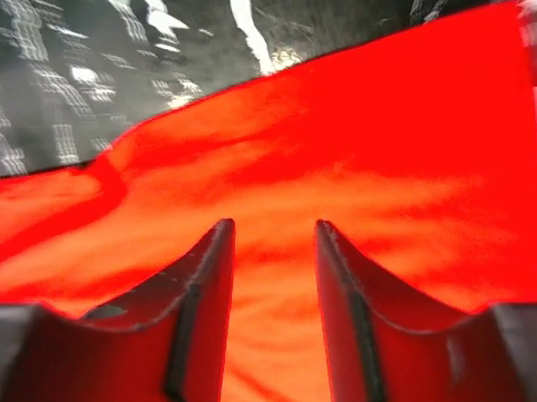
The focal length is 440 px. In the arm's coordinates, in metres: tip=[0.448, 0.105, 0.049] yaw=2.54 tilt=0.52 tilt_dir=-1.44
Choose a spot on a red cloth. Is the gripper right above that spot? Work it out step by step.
Red cloth: pixel (399, 138)
Where the gripper would land: (311, 171)
Offset right in the image ≈ 0.034 m
Offset up in the image ≈ 0.020 m
Image right, in the arm's axes = (cos(yaw), sin(yaw)) = (cos(2.54), sin(2.54)) = (-0.824, 0.566)
Image up, in the arm's axes = (-sin(yaw), cos(yaw)) = (-0.566, -0.824)
Move = offset right * image right + offset up * image up = 0.034 * (-0.824, 0.566) + 0.020 * (-0.566, -0.824) = (-0.039, 0.003) m
New position = tip + move = (0.448, 0.105) + (-0.039, 0.003) = (0.409, 0.108) m
Length of the move = sqrt((-0.039)^2 + 0.003^2) = 0.039 m
Lined up (within 0.02 m)? 0.039 >= 0.02, so no
